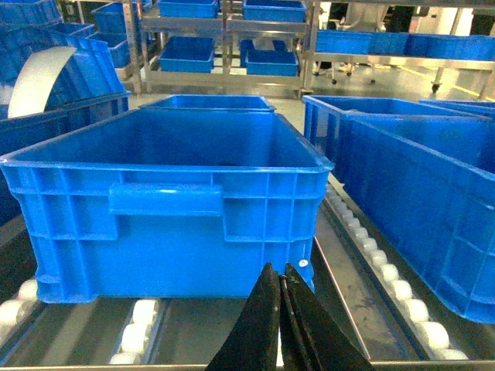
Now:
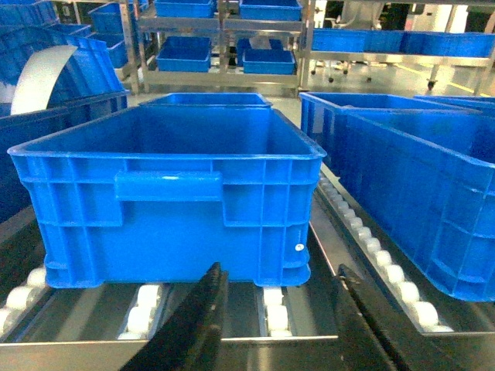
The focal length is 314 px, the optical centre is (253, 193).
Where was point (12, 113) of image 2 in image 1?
[9, 116]
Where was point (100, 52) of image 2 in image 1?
[101, 53]
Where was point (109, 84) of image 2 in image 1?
[110, 85]
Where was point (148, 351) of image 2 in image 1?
on the gripper
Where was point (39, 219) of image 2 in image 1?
[30, 232]
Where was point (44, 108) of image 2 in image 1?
[41, 111]
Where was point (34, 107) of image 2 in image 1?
[31, 110]
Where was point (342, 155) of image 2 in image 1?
[346, 162]
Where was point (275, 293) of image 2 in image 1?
hidden
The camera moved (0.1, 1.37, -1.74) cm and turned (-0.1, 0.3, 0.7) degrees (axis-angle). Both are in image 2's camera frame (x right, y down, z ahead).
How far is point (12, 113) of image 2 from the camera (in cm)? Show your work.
Same point in image 1: (9, 116)
Lens distortion: small
Without the rotation = (9, 116) rotated by (0.1, -0.3, -0.7) degrees = (5, 118)
Parallax in x = 5 - 12 = -7 px, too small to triangulate
Depth ≈ 63.4 cm
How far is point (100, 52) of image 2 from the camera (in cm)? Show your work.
Same point in image 1: (101, 53)
Lens distortion: small
Without the rotation = (101, 53) rotated by (0.1, -0.3, -0.7) degrees = (97, 54)
Parallax in x = 97 - 100 = -3 px, too small to triangulate
Depth ≈ 93.1 cm
